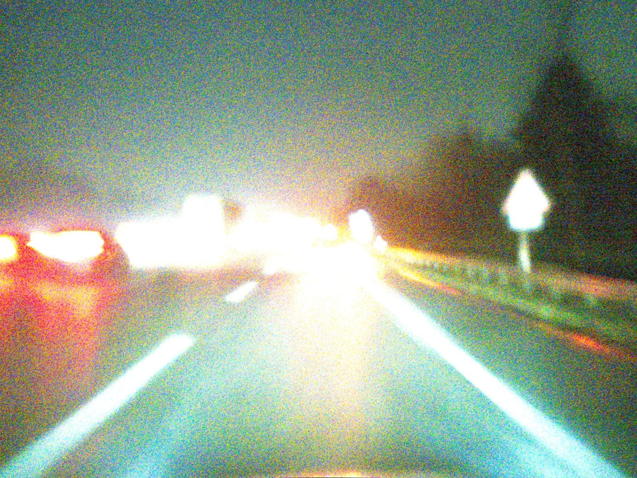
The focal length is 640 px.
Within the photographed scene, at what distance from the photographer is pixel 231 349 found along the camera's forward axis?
8.59 metres

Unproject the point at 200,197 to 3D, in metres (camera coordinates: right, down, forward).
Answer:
(-8.08, -2.72, 44.16)

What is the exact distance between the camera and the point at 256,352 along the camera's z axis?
8.73m

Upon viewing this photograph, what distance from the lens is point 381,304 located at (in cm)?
1483

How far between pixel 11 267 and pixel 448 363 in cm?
1475

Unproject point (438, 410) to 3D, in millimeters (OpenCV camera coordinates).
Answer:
(1098, 1489, 5858)

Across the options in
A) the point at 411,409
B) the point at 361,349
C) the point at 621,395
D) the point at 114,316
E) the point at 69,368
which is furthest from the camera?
the point at 114,316

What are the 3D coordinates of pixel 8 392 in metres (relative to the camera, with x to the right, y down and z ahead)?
(-3.05, 1.43, 6.36)

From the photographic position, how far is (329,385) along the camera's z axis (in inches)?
263

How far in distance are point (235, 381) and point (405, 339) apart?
3.56 metres

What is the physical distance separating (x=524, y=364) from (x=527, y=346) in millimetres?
1569

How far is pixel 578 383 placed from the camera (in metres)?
6.89

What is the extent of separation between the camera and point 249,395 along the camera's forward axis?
6.41 metres

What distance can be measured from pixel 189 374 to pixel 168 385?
0.48 meters

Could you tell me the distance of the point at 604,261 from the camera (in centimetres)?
2180

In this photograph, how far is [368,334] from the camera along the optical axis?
10210 mm

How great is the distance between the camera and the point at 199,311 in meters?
13.3

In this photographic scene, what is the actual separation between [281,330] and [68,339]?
10.5 ft

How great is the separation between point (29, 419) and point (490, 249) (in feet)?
46.3

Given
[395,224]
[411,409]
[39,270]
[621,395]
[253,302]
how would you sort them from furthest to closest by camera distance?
[395,224] → [39,270] → [253,302] → [621,395] → [411,409]

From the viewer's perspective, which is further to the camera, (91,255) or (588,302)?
(91,255)
